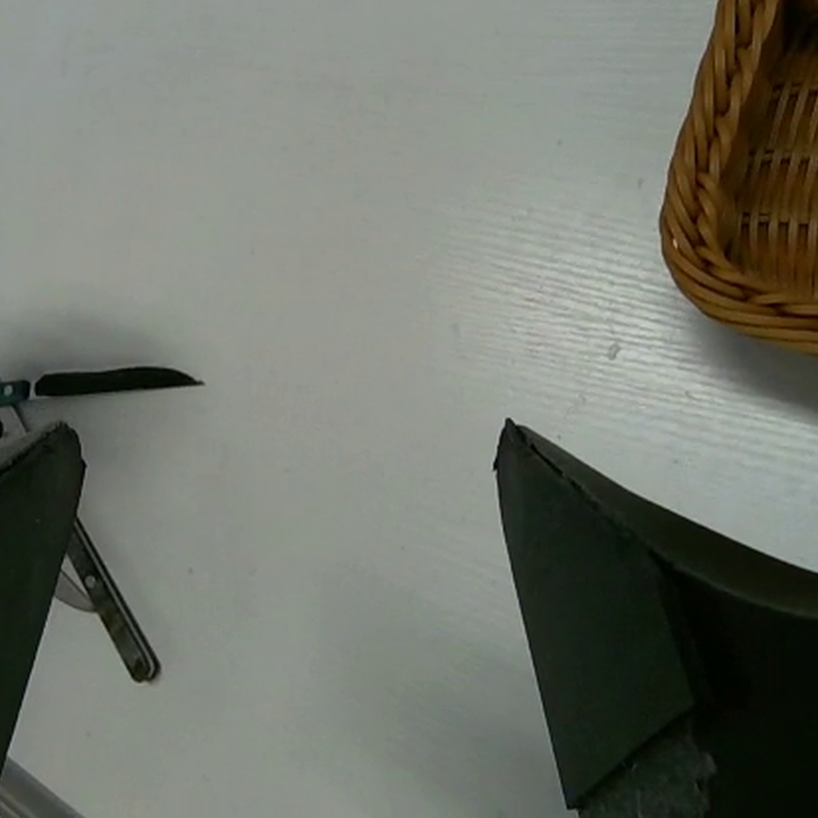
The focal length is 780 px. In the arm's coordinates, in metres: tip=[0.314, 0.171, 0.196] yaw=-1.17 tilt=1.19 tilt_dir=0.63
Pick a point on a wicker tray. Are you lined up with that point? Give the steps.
Wicker tray: pixel (807, 222)
Spot straight below the gripper: (530, 495)
Gap right in the picture ~ 0.105 m
Gap up in the picture ~ 0.091 m
Picture right, in the arm's axes = (cos(yaw), sin(yaw)) = (cos(-1.17), sin(-1.17)) = (0.390, -0.921)
Picture up, in the arm's axes = (-sin(yaw), cos(yaw)) = (0.921, 0.390)
Move = gap right * picture right + gap up * picture up = 0.105 * (0.390, -0.921) + 0.091 * (0.921, 0.390) = (0.125, -0.061) m
Target = tip + move = (0.314, 0.171) + (0.125, -0.061) = (0.439, 0.110) m
Length of the move = sqrt(0.125**2 + (-0.061)**2) = 0.139 m
Lined up (within 0.02 m)? 0.139 >= 0.02, so no
